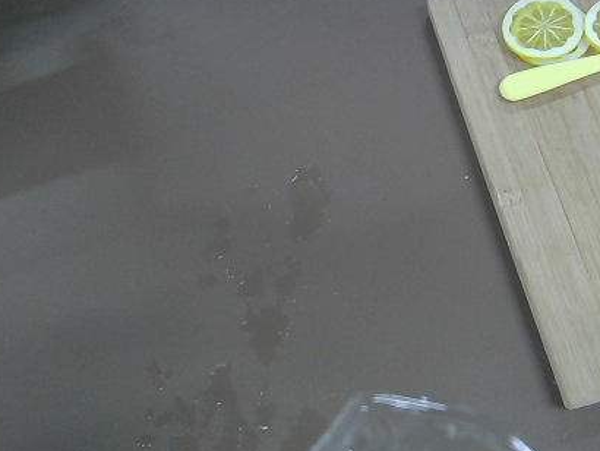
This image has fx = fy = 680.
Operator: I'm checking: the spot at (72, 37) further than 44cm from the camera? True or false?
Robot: true
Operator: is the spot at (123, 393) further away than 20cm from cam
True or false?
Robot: true
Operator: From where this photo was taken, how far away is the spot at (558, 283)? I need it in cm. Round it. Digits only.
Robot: 44
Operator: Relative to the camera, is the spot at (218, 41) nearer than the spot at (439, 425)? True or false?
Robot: false
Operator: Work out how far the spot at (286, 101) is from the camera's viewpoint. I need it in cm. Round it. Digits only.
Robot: 56
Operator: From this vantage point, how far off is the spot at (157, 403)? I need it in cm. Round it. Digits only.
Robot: 50
